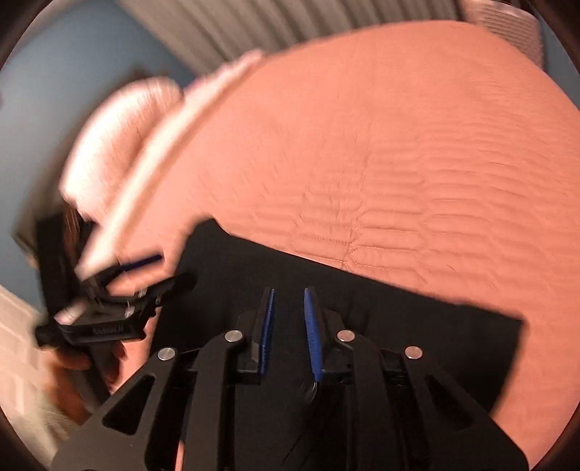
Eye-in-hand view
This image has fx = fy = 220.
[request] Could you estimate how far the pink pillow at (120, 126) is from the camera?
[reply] Approximately 618mm.
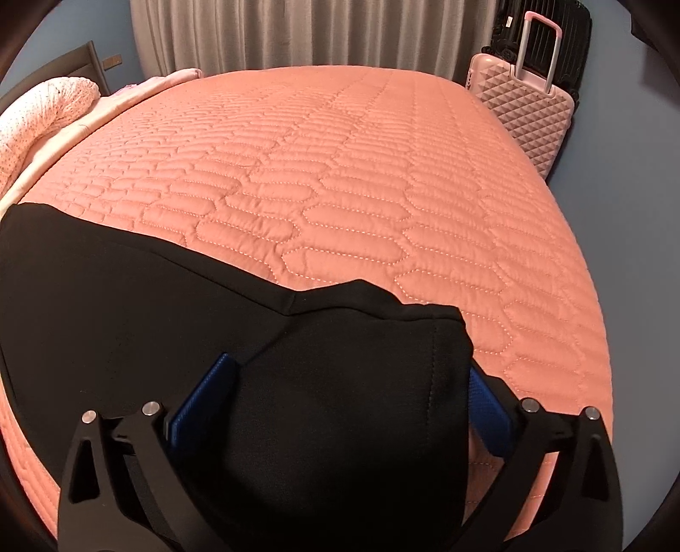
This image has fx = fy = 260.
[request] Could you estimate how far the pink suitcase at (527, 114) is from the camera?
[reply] Approximately 561mm.
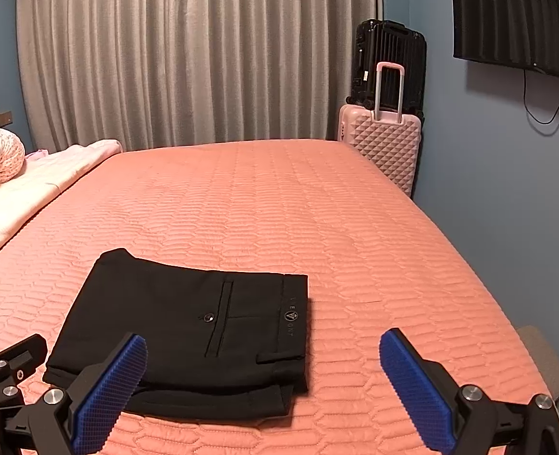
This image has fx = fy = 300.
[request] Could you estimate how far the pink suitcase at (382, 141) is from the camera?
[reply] Approximately 1305mm.
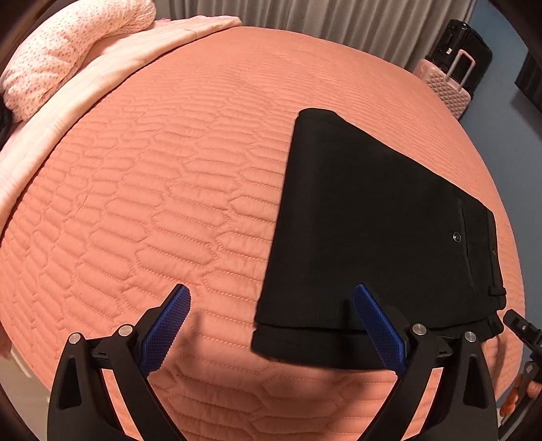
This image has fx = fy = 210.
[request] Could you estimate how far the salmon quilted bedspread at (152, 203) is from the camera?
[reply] Approximately 171mm.
